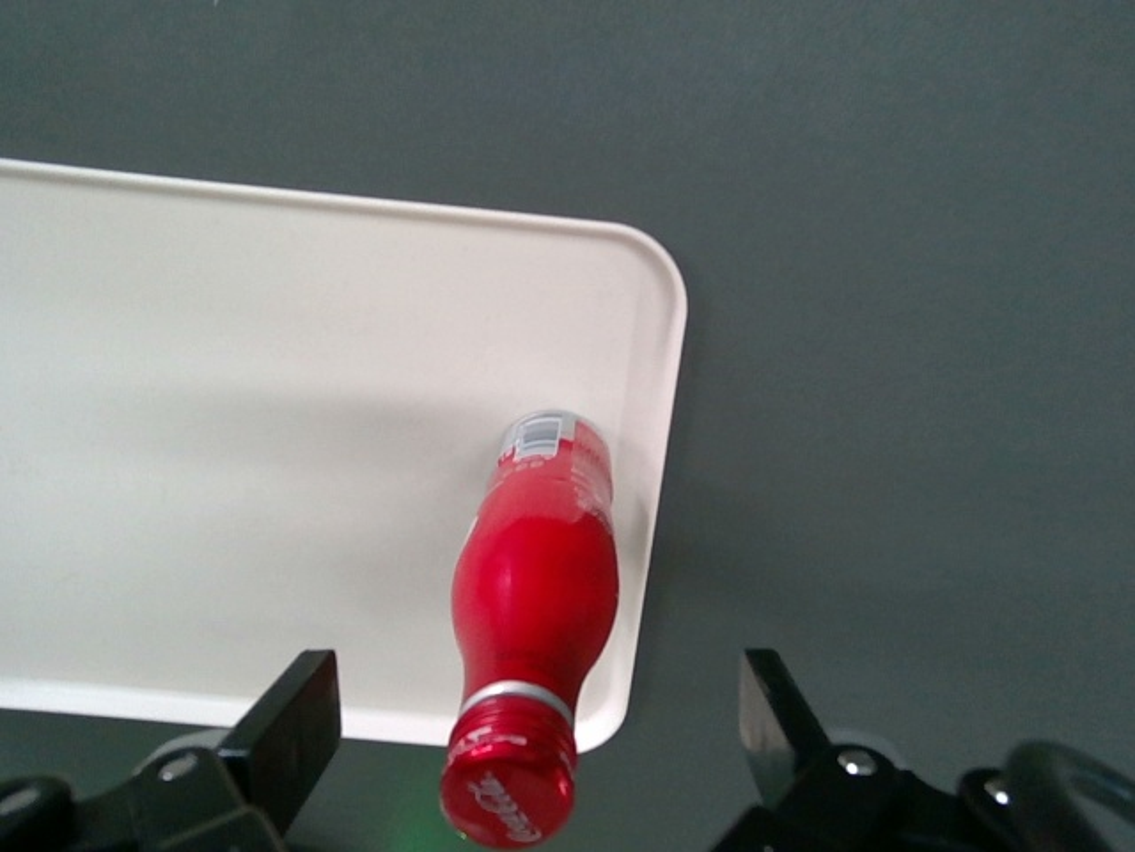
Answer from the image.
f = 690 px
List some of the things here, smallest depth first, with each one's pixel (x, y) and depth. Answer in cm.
1. red bottle: [534, 586], 17.5 cm
2. white tray: [243, 430], 29.9 cm

